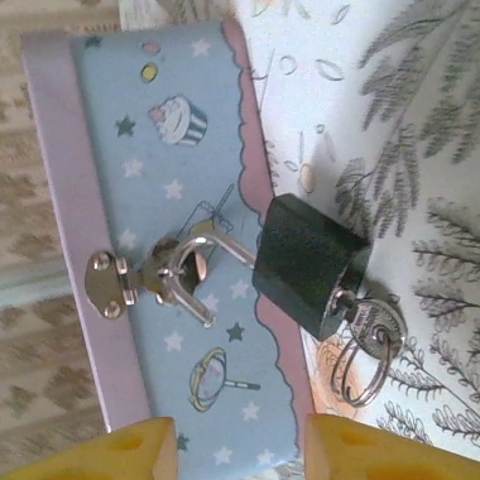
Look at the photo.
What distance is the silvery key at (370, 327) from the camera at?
12.7 centimetres

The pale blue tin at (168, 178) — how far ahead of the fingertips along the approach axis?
9.2 centimetres

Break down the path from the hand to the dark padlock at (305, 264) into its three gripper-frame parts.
Right: 1.7 centimetres / up: 1.5 centimetres / forward: 4.5 centimetres

